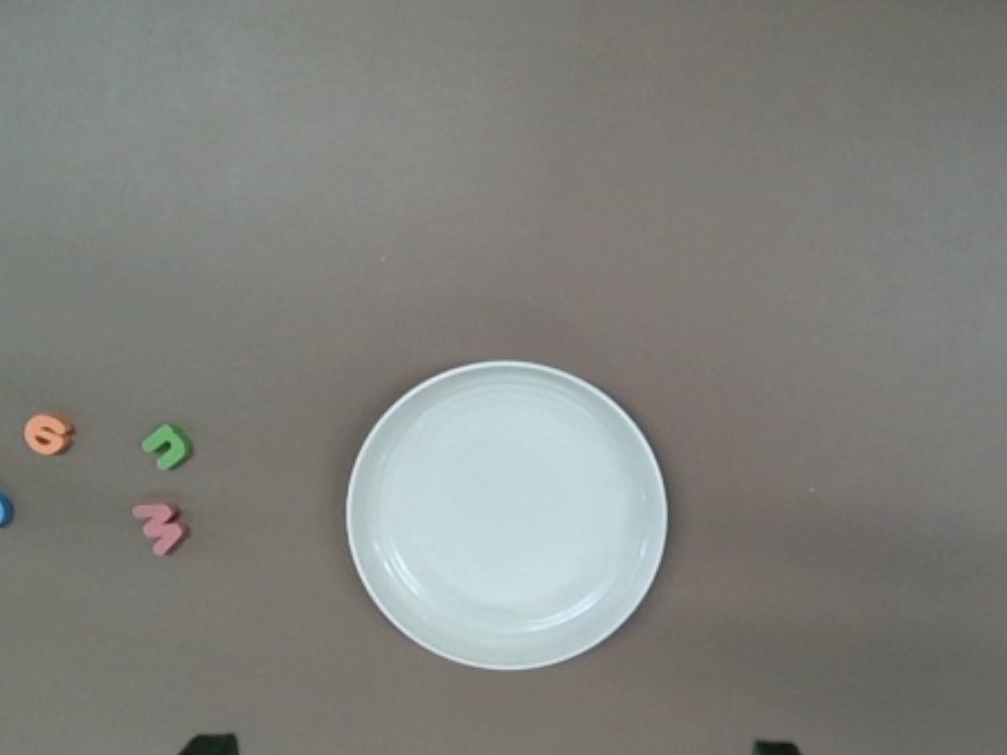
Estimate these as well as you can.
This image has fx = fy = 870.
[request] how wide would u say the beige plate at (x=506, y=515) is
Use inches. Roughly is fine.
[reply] Approximately 8 in
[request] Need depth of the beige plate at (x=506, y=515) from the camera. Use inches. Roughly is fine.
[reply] Approximately 22 in
